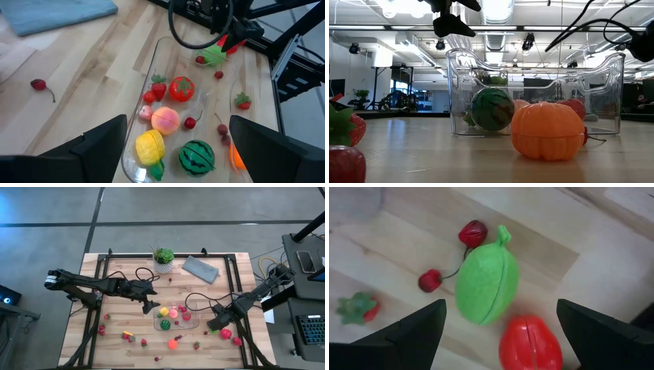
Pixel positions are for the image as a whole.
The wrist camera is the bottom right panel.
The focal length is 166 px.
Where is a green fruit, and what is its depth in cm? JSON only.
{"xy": [487, 283], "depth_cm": 11.4}
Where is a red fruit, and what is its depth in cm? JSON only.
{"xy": [530, 342], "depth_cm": 14.1}
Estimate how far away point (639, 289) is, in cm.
14.6
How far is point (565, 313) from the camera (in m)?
0.099
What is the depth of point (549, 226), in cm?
13.6
